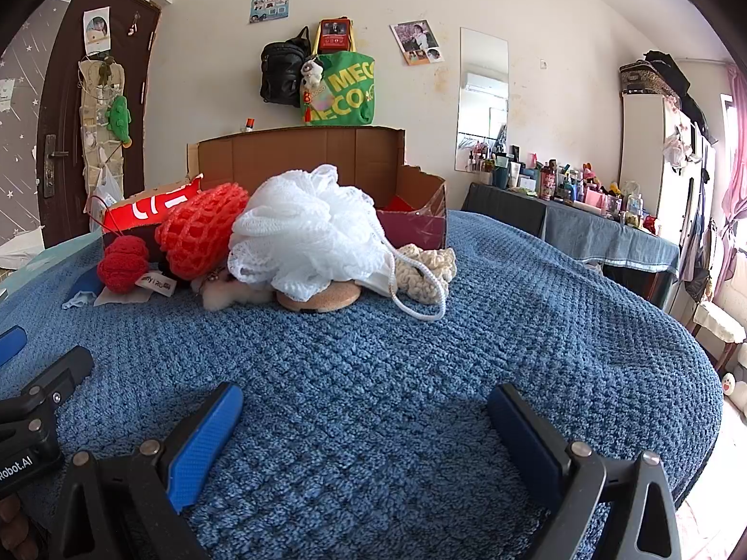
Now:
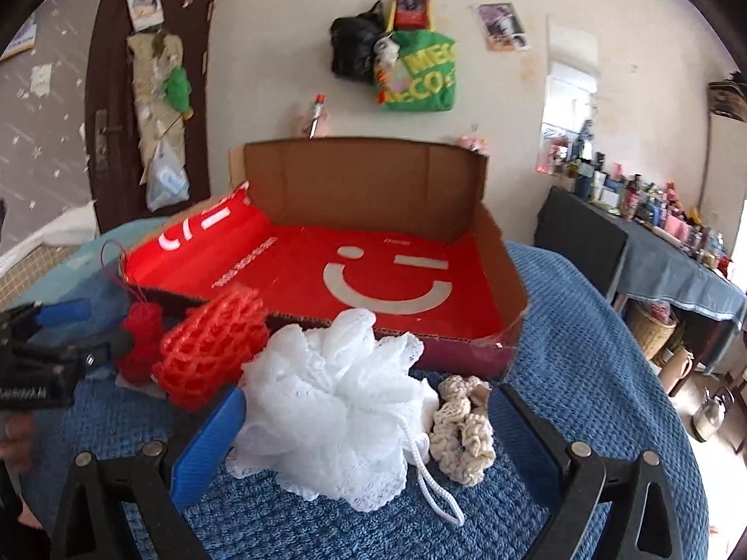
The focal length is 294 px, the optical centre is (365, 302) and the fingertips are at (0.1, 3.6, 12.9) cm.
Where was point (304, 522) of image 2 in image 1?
[298, 338]
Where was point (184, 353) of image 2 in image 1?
[185, 218]
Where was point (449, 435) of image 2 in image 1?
[409, 270]
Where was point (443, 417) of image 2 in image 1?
[401, 256]
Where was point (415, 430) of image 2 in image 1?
[380, 236]
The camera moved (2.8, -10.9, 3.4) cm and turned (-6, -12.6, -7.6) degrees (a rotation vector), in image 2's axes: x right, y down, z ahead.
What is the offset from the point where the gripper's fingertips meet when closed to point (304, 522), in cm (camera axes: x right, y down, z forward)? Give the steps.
Match in image 1: (298, 338)
Lens distortion: too large to triangulate
Depth ≈ 11.3 cm
Right of the camera ≈ -3.0 cm
Down from the camera ≈ 10.9 cm
From the fingertips = (right, down, depth) − fingertips = (-3.0, 10.9, 11.3) − (0.1, 3.6, 12.9) = (-3.1, 7.3, -1.6) cm
If I closed now, would that point be between the fingertips? no
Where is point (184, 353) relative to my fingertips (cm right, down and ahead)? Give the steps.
Match in image 1: (185, 218)
Lens distortion: too large to triangulate
Depth ≈ 13.8 cm
Right of the camera ≈ -10.0 cm
Down from the camera ≈ 2.8 cm
From the fingertips = (right, down, depth) − fingertips = (-10.0, 2.8, 13.8) − (0.1, 3.6, 12.9) = (-10.1, -0.8, 0.9) cm
If I closed now, would that point be between the fingertips? no
